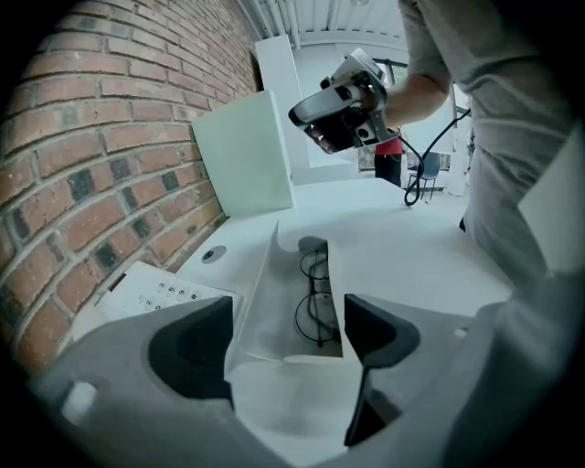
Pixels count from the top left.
[INFO] range offset the surface at (346, 243) behind the surface at (182, 287): 8.5 centimetres
[INFO] range offset the surface at (312, 281) behind the surface at (366, 303): 11.5 centimetres
[INFO] range offset the surface at (207, 180) behind the case near (274, 302): 20.5 centimetres
[INFO] range offset the surface at (387, 195) behind the surface at (166, 250): 14.0 centimetres
[INFO] Euclidean the surface at (366, 303)–the case near (274, 302): 12.7 centimetres
